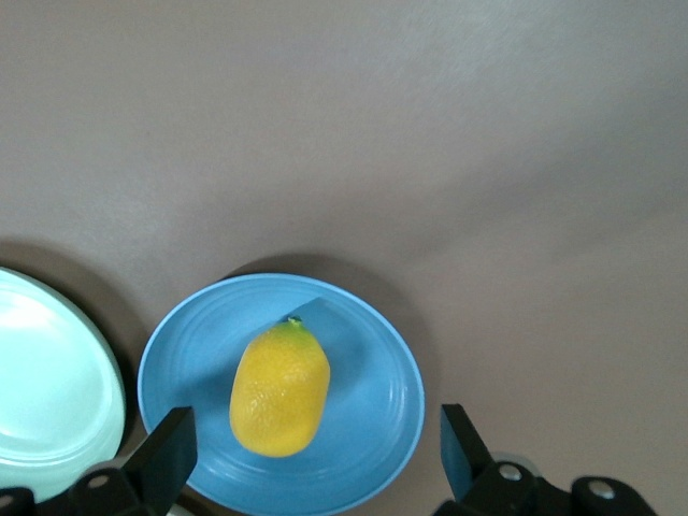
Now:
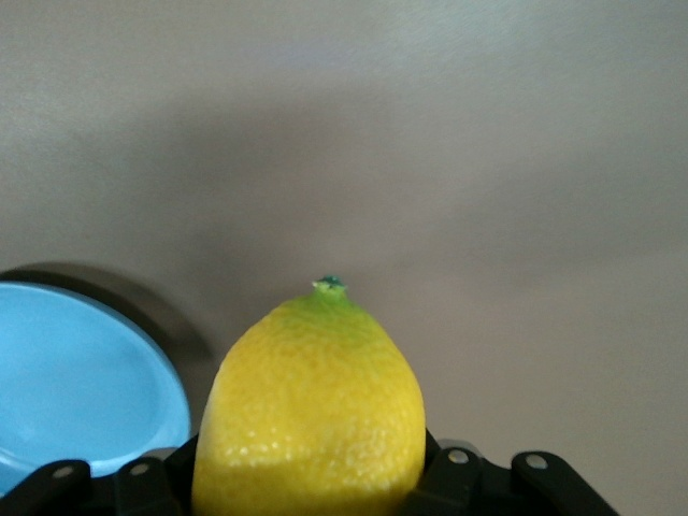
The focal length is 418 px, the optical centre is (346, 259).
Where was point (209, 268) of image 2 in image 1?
[413, 225]
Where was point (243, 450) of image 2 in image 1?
moved
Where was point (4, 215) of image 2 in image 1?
[220, 222]
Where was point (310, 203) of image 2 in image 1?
[504, 127]
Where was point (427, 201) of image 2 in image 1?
[627, 89]
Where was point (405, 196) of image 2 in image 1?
[602, 90]
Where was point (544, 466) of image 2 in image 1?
on the gripper
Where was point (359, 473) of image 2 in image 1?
moved
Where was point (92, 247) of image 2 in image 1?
[300, 233]
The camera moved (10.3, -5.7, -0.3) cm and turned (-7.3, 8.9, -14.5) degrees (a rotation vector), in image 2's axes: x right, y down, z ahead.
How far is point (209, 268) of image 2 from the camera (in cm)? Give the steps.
In image 1: (413, 225)
Lens distortion: small
With the camera's turn undone = (413, 225) rotated by (7.3, -8.9, 14.5) degrees = (362, 182)
Shift in x = 362 − 209 = 153 px
Pixels from centre = 362 − 346 = 16 px
Depth = (focal length × move right − pixels from centre × move ahead) / shift = (418 × 10.3 − 16 × (-0.3)) / 153 = (4305.4 − (-4.8)) / 153 = 4310.2 / 153 = 28.2 cm
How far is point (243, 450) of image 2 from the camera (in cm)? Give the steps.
In image 1: it moved, so can't triangulate
Estimated depth ≈ 9.7 cm
